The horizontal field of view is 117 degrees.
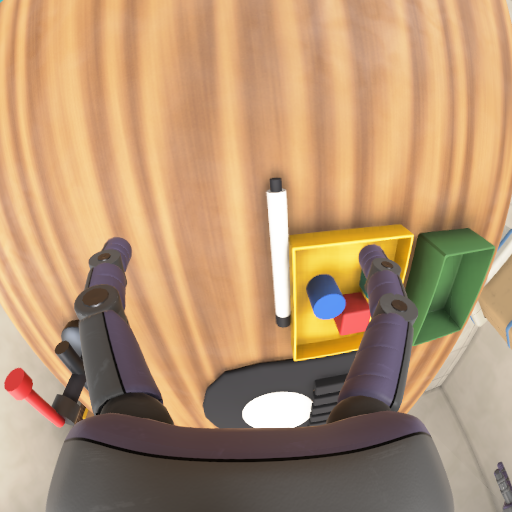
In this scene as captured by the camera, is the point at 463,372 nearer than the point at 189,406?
No

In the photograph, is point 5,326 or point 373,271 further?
point 5,326

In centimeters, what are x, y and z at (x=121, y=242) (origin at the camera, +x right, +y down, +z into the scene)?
(-7.4, -0.7, 12.4)

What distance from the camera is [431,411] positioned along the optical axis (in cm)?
192.3

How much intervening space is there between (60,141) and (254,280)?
0.779 ft

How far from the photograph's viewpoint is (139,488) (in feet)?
0.075

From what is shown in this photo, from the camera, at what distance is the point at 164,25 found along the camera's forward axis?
129mm

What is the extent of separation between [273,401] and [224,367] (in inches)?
4.37

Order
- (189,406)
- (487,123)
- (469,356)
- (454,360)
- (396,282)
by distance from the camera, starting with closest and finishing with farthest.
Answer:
1. (396,282)
2. (487,123)
3. (189,406)
4. (469,356)
5. (454,360)

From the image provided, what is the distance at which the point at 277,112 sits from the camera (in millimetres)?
173

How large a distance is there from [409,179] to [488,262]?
143 mm

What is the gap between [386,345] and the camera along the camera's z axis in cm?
6.9

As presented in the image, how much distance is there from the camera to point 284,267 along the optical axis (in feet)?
0.736

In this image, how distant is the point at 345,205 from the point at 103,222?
0.228 m

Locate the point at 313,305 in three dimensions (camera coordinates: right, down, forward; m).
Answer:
(0.053, 0.046, 0.225)

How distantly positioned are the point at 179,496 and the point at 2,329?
2.400 m

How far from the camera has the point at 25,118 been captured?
14.6cm

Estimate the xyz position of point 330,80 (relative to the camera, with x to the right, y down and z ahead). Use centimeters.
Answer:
(5.9, -13.9, 15.9)

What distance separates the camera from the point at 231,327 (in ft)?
0.921

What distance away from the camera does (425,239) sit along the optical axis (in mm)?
218

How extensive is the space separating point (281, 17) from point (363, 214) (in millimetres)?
189

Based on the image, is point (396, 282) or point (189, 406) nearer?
point (396, 282)

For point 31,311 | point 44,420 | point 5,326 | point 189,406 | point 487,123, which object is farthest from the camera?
point 44,420
